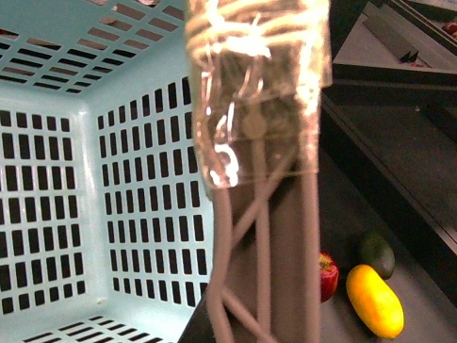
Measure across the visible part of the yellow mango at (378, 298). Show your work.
Actual size ≈ 6.8 cm
Endpoints: (359, 315), (390, 288)
Size in the image = √((390 − 359)² + (315 − 288)²) = 41 px
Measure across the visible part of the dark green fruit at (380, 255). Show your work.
Actual size ≈ 7.0 cm
Endpoints: (360, 242), (394, 265)
Size in the image = √((394 − 360)² + (265 − 242)²) = 41 px
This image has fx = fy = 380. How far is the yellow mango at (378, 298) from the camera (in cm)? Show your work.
Distance = focal length × actual size / size in the image = 380 × 6.8 / 41 = 63.0 cm
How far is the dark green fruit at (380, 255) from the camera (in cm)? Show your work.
Distance = focal length × actual size / size in the image = 380 × 7.0 / 41 = 64.9 cm
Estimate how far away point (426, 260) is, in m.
0.763
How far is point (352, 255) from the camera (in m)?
0.719
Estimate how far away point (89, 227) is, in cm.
34.0
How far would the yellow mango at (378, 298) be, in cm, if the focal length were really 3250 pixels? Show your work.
Distance = focal length × actual size / size in the image = 3250 × 6.8 / 41 = 539.0 cm
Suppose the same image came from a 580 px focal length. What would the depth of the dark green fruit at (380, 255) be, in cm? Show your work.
Distance = focal length × actual size / size in the image = 580 × 7.0 / 41 = 99.0 cm
